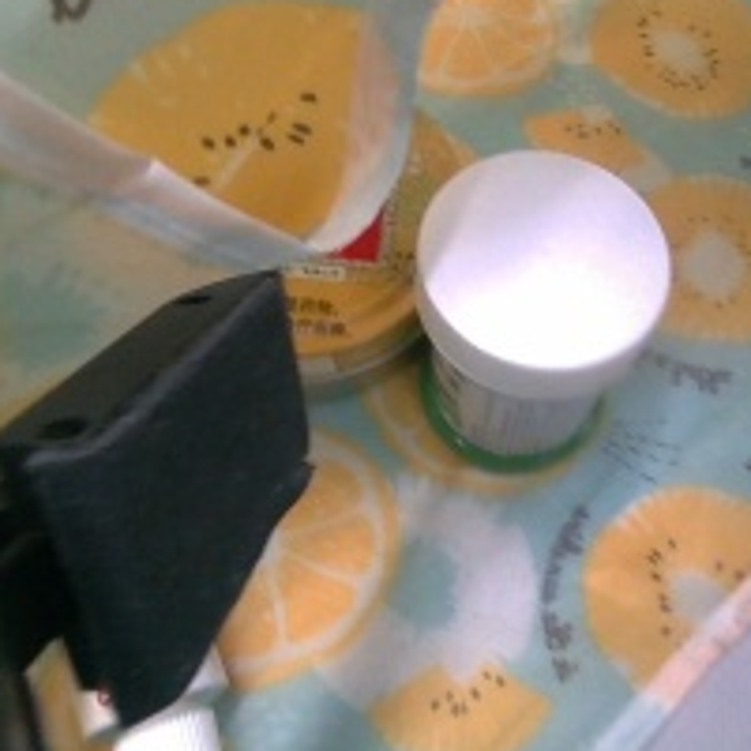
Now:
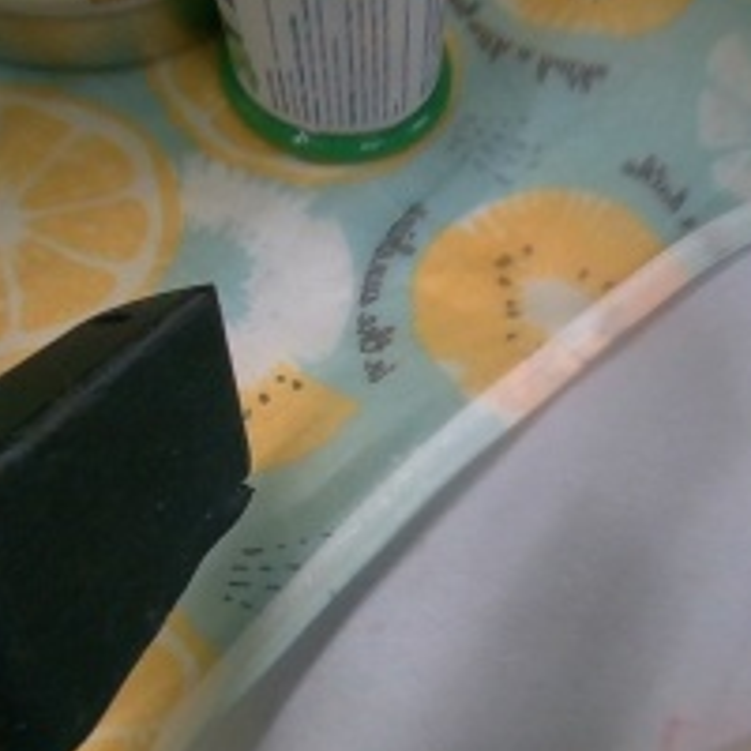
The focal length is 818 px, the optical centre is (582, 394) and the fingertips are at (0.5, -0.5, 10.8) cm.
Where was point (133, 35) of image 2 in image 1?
[359, 379]
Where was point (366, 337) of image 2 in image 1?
[550, 635]
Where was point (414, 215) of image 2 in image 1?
[580, 517]
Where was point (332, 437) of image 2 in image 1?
[534, 732]
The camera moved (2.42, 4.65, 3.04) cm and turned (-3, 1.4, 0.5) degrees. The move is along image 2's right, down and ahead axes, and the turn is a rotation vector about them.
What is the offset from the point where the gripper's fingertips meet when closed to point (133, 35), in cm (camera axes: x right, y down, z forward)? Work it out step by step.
In image 1: (359, 379)
Lens distortion: small
Without the rotation = (359, 379) rotated by (3, -1.4, -0.5) degrees = (337, 338)
Shift in y = 338 − 35 = 303 px
Pixels from centre = 338 − 394 = -56 px
Depth = (focal length × move down − pixels from centre × move ahead) ÷ shift = (818 × 4.65 − (-56) × 3.04) ÷ 303 = (3803.7 − (-170.24)) ÷ 303 = 3973.94 ÷ 303 = 13.1 cm
Right of the camera = (x − centre x) × depth ÷ focal length = (133 − 582) × 13.1 ÷ 818 = -7.2 cm
Down from the camera = (y − centre y) × depth ÷ focal length = (35 − 394) × 13.1 ÷ 818 = -5.7 cm
Offset = (right, down, depth) − fingertips = (-7.2, -5.7, 13.1) − (0.5, -0.5, 10.8) = (-7.7, -5.2, 2.3) cm
Would the fingertips close on that exact spot? no
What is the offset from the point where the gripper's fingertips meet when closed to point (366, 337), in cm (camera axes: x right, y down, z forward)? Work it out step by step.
In image 1: (550, 635)
Lens distortion: small
Without the rotation = (550, 635) rotated by (3, -1.4, -0.5) degrees = (532, 590)
Shift in y = 590 − 337 = 253 px
Pixels from centre = 590 − 394 = 196 px
Depth = (focal length × move down − pixels from centre × move ahead) ÷ shift = (818 × 4.65 − 196 × 3.04) ÷ 253 = (3803.7 − 595.84) ÷ 253 = 3207.86 ÷ 253 = 12.7 cm
Right of the camera = (x − centre x) × depth ÷ focal length = (366 − 582) × 12.7 ÷ 818 = -3.4 cm
Down from the camera = (y − centre y) × depth ÷ focal length = (337 − 394) × 12.7 ÷ 818 = -0.9 cm
Offset = (right, down, depth) − fingertips = (-3.4, -0.9, 12.7) − (0.5, -0.5, 10.8) = (-3.9, -0.4, 1.9) cm
Would the fingertips close on that exact spot? no
